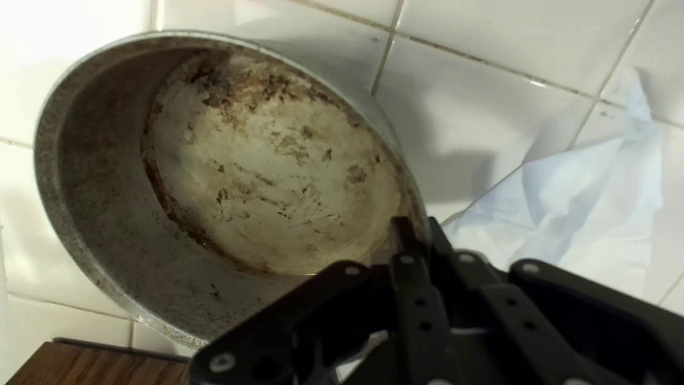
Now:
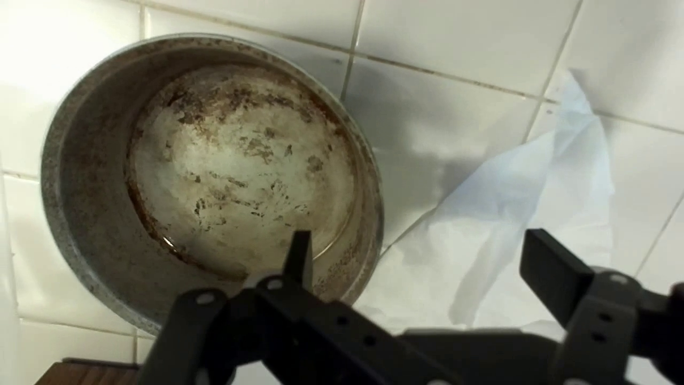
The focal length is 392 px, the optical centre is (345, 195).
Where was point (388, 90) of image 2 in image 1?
[428, 77]
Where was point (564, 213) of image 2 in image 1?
[604, 225]
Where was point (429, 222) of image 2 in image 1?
[458, 224]
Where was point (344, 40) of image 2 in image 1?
[385, 16]
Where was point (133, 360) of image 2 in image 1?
[129, 344]
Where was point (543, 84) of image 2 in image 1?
[601, 83]
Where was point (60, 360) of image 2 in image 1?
[50, 340]
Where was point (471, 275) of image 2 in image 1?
hidden
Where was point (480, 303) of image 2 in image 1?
hidden
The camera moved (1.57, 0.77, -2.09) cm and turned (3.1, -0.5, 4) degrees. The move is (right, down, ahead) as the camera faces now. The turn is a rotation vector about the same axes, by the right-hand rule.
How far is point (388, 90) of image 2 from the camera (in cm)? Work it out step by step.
In image 1: (428, 77)
Lens distortion: small
Corrected for the turn = (428, 77) rotated by (-3.1, 0.5, -4) degrees = (423, 94)
Shift in x = 423 - 388 = 35 px
Pixels from centre = 423 - 345 = 78 px
Depth = (focal length * move right - pixels from centre * move ahead) / shift = (392 * 1.57 - 78 * (-2.09)) / 35 = (615.44 - (-163.02)) / 35 = 778.46 / 35 = 22.2 cm
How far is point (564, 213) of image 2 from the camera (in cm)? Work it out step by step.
In image 1: (604, 225)
Lens distortion: small
Corrected for the turn = (604, 225) rotated by (-3.1, 0.5, -4) degrees = (612, 228)
Shift in x = 612 - 564 = 48 px
Pixels from centre = 612 - 345 = 267 px
Depth = (focal length * move right - pixels from centre * move ahead) / shift = (392 * 1.57 - 267 * (-2.09)) / 48 = (615.44 - (-558.03)) / 48 = 1173.47 / 48 = 24.4 cm
